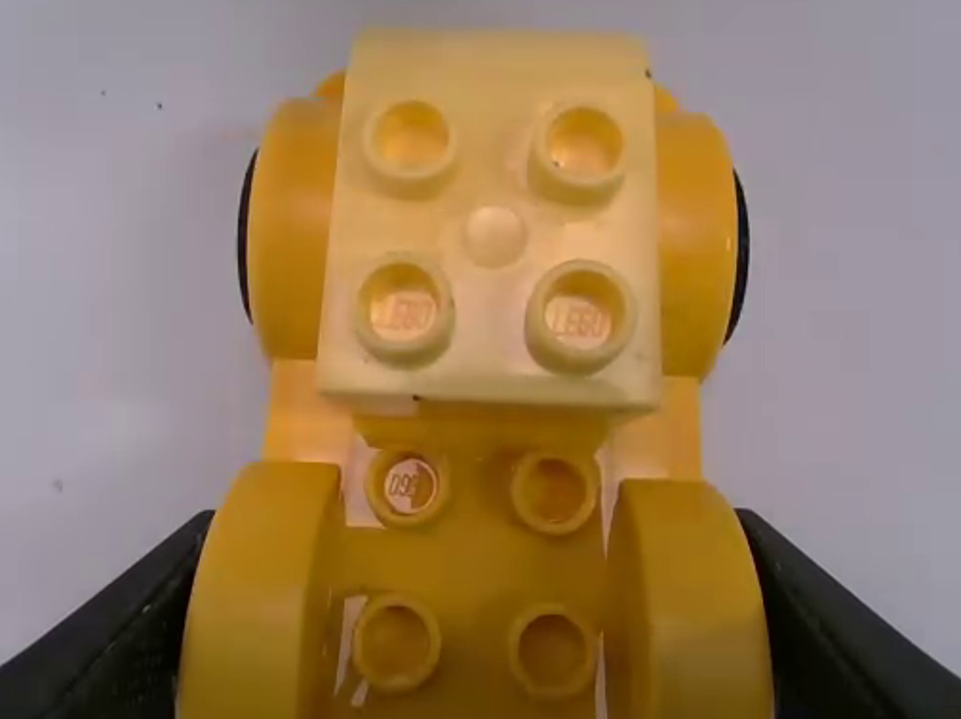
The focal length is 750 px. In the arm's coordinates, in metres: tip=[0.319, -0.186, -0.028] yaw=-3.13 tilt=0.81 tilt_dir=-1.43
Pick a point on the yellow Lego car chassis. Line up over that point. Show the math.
Yellow Lego car chassis: pixel (476, 582)
Spot straight below the gripper: (472, 555)
Error right in the picture ≈ 0.003 m
Error up in the picture ≈ -0.002 m
Picture right, in the arm's axes = (cos(yaw), sin(yaw)) = (cos(-3.13), sin(-3.13)) = (-1.000, -0.012)
Picture up, in the arm's axes = (-sin(yaw), cos(yaw)) = (0.012, -1.000)
Move = error right * picture right + error up * picture up = 0.003 * (-1.000, -0.012) + (-0.002) * (0.012, -1.000) = (-0.003, 0.002) m
Goal = tip + move = (0.319, -0.186) + (-0.003, 0.002) = (0.316, -0.184) m
Distance to move = sqrt((-0.003)^2 + 0.002^2) = 0.004 m
Lined up before the move (within 0.02 m)? 0.004 < 0.02, so yes
